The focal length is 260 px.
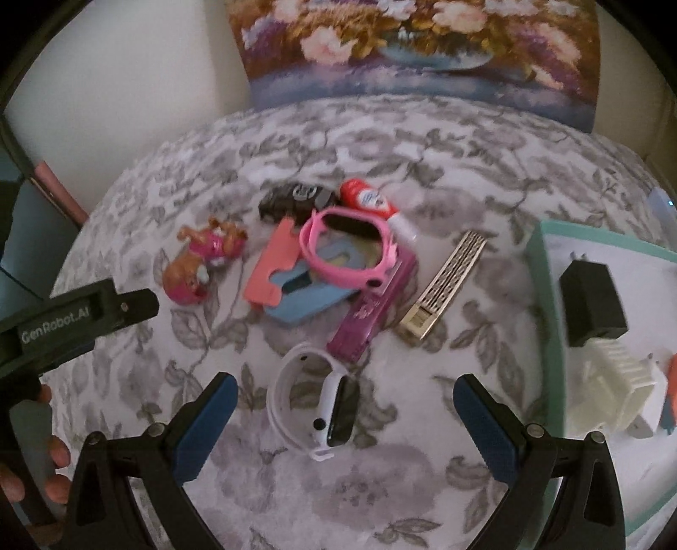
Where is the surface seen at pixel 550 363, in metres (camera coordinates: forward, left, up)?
(0.110, -0.118, -0.037)

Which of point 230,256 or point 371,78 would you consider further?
point 371,78

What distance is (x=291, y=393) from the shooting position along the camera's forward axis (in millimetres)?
146

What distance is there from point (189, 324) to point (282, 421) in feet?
0.385

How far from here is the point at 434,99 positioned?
27.5 cm

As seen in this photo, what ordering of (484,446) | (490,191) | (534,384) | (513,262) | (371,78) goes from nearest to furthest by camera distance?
(484,446) < (534,384) < (513,262) < (490,191) < (371,78)

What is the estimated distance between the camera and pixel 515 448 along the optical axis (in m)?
0.055

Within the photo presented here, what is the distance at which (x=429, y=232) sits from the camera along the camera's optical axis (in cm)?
17.6

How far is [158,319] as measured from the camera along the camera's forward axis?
0.193m

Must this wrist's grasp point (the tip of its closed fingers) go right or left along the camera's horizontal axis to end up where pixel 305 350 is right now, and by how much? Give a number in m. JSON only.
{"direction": "left", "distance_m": 0.021}

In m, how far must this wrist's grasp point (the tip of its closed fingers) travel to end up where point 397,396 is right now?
0.034

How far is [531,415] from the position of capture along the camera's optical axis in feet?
0.363

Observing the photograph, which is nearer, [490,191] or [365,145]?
[490,191]

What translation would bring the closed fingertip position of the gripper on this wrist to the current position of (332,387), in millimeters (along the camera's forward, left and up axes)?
(-16, 6, -4)

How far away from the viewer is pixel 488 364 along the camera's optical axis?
0.429 ft

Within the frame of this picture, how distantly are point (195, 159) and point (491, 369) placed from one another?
1.505 feet

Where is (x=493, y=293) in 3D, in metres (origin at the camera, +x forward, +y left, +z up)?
(0.148, -0.097, 0.003)

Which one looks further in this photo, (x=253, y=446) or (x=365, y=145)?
(x=365, y=145)

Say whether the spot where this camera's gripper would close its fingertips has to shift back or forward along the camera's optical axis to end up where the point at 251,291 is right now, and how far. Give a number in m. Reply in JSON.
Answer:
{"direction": "forward", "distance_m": 0.029}

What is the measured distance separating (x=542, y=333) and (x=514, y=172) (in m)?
0.161

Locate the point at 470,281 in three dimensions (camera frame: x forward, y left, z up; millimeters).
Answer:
(155, -83, 11)

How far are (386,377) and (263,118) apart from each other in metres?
0.420

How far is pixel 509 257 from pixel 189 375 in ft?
0.810

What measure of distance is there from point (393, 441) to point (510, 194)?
21.1 centimetres

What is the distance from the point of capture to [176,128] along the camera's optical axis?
0.445 meters

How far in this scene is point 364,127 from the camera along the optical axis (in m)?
0.257

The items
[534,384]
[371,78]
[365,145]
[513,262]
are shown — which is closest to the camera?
[534,384]
